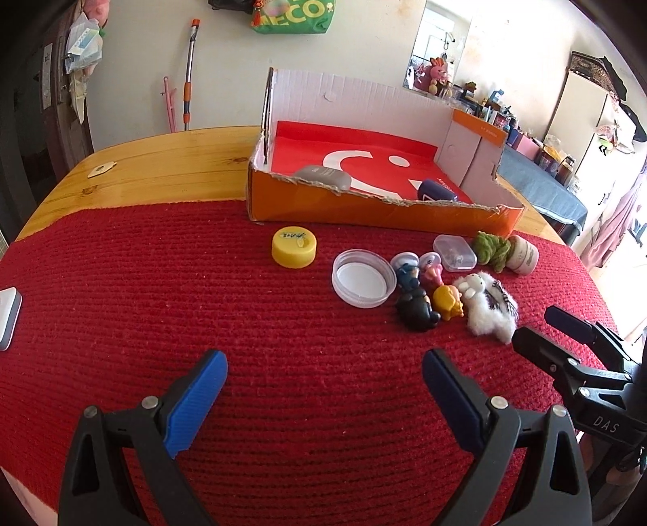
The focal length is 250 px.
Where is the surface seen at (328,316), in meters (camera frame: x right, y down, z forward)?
(0.003, 0.021, 0.141)

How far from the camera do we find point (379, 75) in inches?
35.58

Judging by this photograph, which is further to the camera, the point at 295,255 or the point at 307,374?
the point at 295,255

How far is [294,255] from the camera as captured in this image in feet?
0.50

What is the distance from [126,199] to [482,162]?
435 mm

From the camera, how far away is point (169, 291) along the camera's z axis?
133 mm

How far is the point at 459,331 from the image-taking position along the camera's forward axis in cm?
14.7

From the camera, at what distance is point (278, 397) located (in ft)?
0.35

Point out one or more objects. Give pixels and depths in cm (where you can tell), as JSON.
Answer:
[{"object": "yellow cap", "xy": [294, 247], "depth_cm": 15.5}, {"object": "wooden table", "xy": [162, 162], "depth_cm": 25.3}, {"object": "grey case", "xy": [324, 176], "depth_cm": 19.5}, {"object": "orange cardboard box", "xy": [364, 206], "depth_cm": 17.0}, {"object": "clear lid", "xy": [363, 278]}]

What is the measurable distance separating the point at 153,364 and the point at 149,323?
0.086 feet

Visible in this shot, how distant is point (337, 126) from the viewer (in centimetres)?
30.5

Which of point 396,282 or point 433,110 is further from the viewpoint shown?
point 433,110

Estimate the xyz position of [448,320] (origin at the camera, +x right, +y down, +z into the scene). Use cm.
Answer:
(8.4, 2.7, 15.2)

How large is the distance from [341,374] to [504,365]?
0.391ft

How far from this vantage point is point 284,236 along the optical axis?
0.16 meters

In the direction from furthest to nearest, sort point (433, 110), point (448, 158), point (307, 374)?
point (448, 158) > point (433, 110) > point (307, 374)

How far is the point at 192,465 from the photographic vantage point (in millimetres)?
78
